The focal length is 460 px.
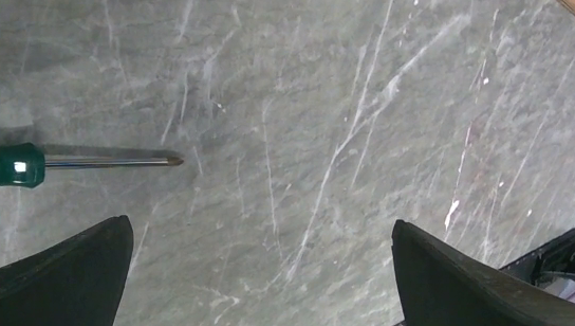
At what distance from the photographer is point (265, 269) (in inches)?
13.23

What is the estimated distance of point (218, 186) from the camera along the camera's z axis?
28.4 centimetres

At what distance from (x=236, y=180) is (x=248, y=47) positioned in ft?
0.27

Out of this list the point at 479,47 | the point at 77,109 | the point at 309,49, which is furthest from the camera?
the point at 479,47

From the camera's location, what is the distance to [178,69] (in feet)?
0.79

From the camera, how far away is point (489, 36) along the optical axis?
38.9 centimetres

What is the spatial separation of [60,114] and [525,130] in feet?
1.48

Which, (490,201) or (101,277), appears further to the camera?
(490,201)

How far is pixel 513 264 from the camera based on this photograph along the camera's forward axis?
0.60 m

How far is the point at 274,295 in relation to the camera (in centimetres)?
35.3

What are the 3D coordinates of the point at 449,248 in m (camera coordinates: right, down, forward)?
(0.041, 0.021, 0.115)

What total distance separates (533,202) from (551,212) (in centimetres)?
7.1

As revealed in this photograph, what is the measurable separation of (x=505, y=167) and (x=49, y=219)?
443mm

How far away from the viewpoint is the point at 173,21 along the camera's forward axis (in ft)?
0.76

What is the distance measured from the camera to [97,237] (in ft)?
0.40

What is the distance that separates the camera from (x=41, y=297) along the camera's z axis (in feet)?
0.30

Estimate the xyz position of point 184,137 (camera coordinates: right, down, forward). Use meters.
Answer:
(-0.058, -0.014, 0.258)

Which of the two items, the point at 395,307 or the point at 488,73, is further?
the point at 395,307

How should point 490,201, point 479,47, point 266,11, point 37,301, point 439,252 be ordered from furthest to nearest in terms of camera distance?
point 490,201 > point 479,47 > point 266,11 > point 439,252 > point 37,301

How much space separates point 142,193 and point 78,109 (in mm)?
59

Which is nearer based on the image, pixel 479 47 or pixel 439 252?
pixel 439 252

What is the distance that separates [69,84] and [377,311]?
1.176 feet

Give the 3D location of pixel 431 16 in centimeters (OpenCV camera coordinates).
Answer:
(10.5, -10.7, 33.9)
